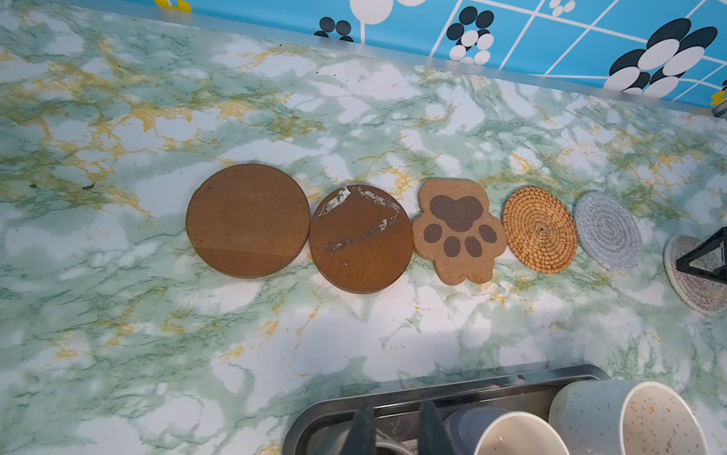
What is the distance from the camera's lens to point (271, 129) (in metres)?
0.38

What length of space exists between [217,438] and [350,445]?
0.836 ft

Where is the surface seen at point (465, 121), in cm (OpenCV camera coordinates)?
(14.0, -13.4, 43.4)

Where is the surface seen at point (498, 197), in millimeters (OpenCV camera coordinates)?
(173, -36, 401)

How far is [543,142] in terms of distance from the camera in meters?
0.45

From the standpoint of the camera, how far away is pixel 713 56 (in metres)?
0.49

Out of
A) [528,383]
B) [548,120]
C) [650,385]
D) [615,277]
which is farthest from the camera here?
[548,120]

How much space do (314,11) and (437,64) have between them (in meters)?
0.18

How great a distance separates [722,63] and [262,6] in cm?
74.8

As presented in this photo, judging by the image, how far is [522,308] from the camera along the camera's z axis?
1.167ft

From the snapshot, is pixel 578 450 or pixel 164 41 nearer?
pixel 578 450

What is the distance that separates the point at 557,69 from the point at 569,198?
23.3 cm

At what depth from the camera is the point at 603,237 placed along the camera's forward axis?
401 millimetres

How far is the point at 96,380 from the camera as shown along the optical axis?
27.5cm

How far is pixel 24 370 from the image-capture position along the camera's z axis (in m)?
0.27

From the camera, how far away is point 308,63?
41.9cm

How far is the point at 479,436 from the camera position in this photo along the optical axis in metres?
0.22

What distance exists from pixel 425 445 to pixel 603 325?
16.02 inches

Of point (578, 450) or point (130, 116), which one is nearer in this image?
point (578, 450)

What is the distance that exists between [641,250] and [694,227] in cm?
13.5

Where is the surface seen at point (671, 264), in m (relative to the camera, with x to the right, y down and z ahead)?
(0.423, 0.049, 0.406)

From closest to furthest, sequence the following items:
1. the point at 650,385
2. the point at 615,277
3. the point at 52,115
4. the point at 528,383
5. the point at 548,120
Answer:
1. the point at 650,385
2. the point at 528,383
3. the point at 52,115
4. the point at 615,277
5. the point at 548,120

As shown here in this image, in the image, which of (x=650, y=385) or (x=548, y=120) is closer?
(x=650, y=385)
